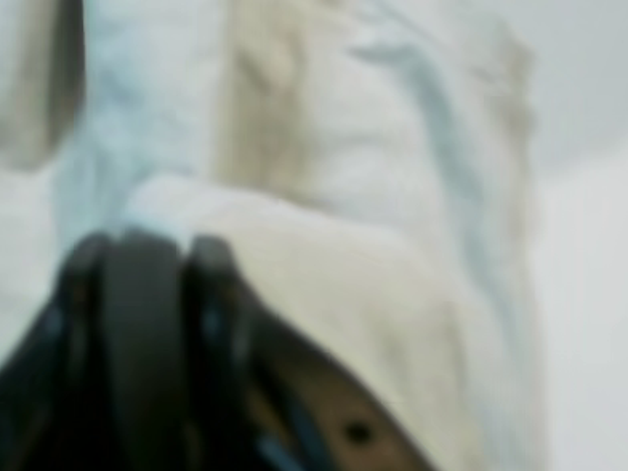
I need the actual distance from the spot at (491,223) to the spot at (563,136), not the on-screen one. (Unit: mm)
The distance is about 64 mm.
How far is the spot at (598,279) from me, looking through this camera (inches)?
That's 11.9 in.
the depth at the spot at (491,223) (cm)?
28.5 cm from the camera.
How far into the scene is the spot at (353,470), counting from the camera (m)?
Close to 0.077 m.
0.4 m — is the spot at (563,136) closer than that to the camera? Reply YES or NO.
YES
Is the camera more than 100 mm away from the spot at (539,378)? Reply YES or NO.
YES
